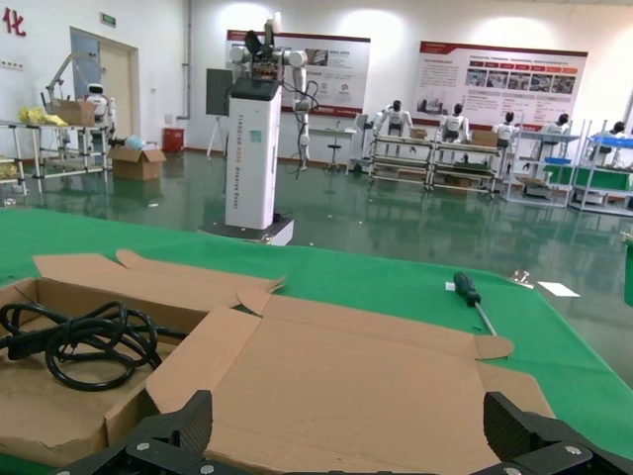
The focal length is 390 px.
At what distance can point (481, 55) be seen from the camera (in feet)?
19.933

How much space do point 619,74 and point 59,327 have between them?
25.243 feet

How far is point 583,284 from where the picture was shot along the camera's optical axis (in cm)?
303.2

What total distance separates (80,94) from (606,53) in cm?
779.9

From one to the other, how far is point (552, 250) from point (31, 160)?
574.7 cm

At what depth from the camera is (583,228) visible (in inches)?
187.09

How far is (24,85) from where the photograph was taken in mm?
4801

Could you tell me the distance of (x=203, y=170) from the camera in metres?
5.917

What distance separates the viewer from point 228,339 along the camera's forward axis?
0.373 meters

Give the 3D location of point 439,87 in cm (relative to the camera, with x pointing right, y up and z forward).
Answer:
(197.0, 248.1, 628.3)

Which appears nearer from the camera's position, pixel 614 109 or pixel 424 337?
pixel 424 337

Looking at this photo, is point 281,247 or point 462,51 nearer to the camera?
point 281,247

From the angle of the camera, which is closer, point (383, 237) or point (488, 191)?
point (383, 237)

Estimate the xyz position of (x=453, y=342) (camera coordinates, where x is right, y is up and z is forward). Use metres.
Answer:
(0.148, -0.113, 0.423)

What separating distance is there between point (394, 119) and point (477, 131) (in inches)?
54.47

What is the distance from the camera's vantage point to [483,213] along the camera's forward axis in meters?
5.026

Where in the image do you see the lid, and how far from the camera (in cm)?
(346, 366), 36.3 cm

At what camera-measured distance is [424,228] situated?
4157mm

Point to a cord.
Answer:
(84, 341)
